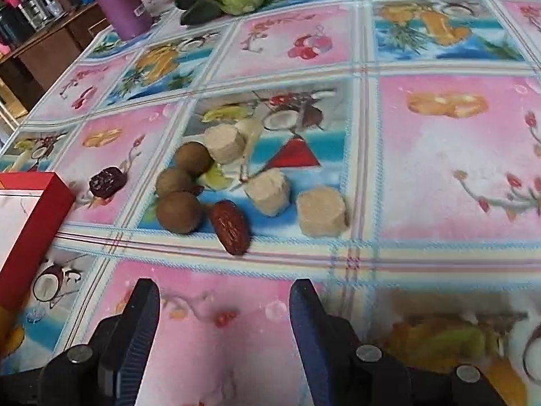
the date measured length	30 millimetres
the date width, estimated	17 millimetres
